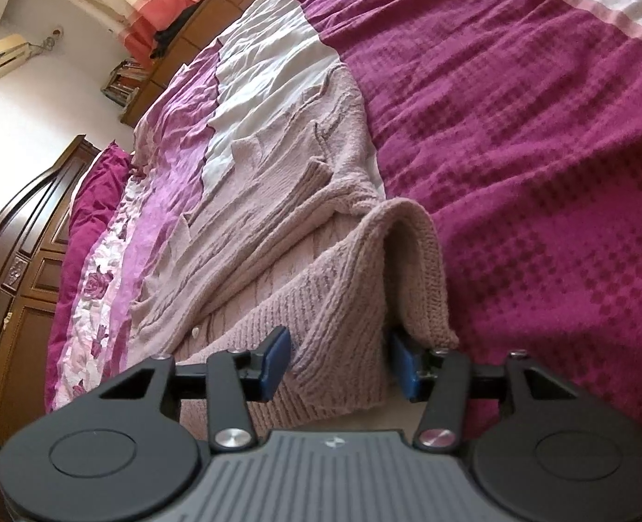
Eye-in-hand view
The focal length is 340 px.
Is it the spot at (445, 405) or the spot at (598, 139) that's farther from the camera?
The spot at (598, 139).
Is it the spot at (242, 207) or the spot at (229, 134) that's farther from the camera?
The spot at (229, 134).
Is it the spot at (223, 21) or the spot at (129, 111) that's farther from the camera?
The spot at (129, 111).
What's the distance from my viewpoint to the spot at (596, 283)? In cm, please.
9.2 cm.
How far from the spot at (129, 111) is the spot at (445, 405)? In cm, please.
278.9 cm.
